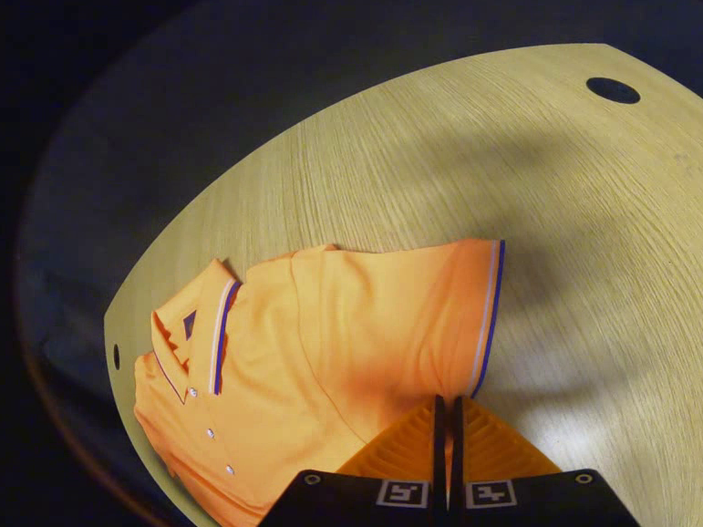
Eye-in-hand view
<question>Identify whichever of the orange polo shirt at <270, 385> and the table at <635, 248> lies farther from the camera.</question>
<answer>orange polo shirt</answer>
<question>Would you say the spot at pixel <231, 415> lies more than 10 cm from where the camera is?</question>
<answer>yep</answer>
<question>Check if the spot at pixel <553, 265> is closer to camera than the spot at pixel <260, 350>.</question>
<answer>yep</answer>
